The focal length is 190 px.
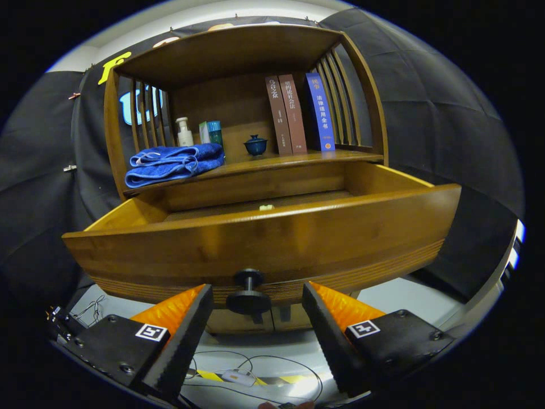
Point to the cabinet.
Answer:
(236,54)

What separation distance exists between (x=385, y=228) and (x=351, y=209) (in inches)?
1.86

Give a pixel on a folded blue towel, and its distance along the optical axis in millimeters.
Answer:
(174, 162), 293 millimeters

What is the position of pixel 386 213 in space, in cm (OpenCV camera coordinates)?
(10.0, 0.8, 14.1)

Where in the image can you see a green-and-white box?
[203,133]

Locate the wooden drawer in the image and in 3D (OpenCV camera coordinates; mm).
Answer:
(264, 241), at (-6, 32, 137)

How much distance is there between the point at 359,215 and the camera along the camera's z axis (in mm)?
138

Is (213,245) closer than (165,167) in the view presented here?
Yes

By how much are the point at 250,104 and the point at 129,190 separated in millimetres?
488

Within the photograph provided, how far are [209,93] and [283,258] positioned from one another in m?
0.660

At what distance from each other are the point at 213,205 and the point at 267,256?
1.072ft

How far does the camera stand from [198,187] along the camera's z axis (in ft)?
1.364

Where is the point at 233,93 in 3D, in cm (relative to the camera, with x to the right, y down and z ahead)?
(-12.4, -44.4, 52.5)

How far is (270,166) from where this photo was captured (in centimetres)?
31.1

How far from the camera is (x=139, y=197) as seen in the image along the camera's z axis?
1.027 ft

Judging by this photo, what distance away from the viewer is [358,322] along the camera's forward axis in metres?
0.071

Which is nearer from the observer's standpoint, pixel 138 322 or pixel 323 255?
pixel 138 322

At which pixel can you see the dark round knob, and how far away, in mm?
(248, 294), 110 mm

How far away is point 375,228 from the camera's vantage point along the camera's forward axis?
14.4 centimetres

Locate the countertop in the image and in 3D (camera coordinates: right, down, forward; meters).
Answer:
(287, 162), at (0.027, -0.084, 0.314)

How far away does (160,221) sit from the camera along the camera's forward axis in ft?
1.245

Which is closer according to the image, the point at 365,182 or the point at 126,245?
the point at 126,245

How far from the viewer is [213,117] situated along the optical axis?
21.72 inches
